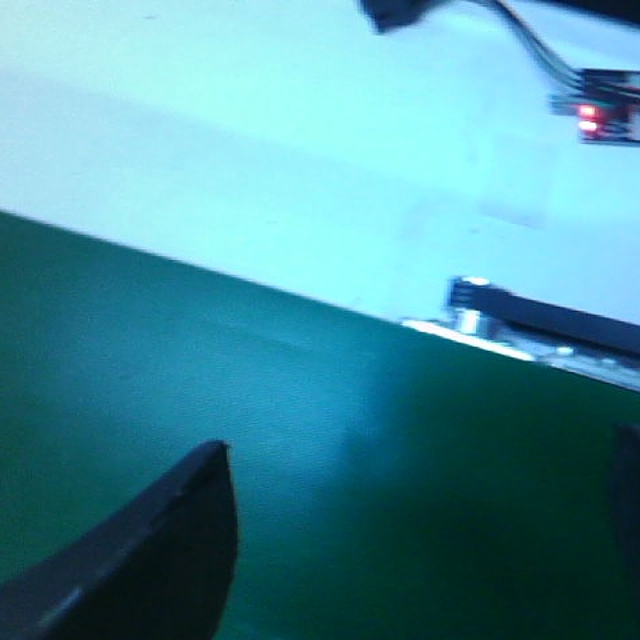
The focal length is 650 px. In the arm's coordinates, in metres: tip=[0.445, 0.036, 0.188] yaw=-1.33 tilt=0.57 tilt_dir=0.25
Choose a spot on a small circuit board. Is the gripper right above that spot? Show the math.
Small circuit board: at (624, 107)
Spot straight below the gripper: (431, 467)
Gap right in the image ≈ 0.091 m
Gap up in the image ≈ 0.155 m
Image right, in the arm's axes = (cos(yaw), sin(yaw)) = (cos(-1.33), sin(-1.33)) = (0.238, -0.971)
Image up, in the arm's axes = (-sin(yaw), cos(yaw)) = (0.971, 0.238)
Move = gap right · image right + gap up · image up = 0.091 · (0.238, -0.971) + 0.155 · (0.971, 0.238) = (0.172, -0.051) m
New position = tip + move = (0.445, 0.036) + (0.172, -0.051) = (0.617, -0.015) m
Length of the move = √(0.172² + (-0.051)²) = 0.179 m
Lined up (within 0.02 m)? 0.179 ≥ 0.02, so no
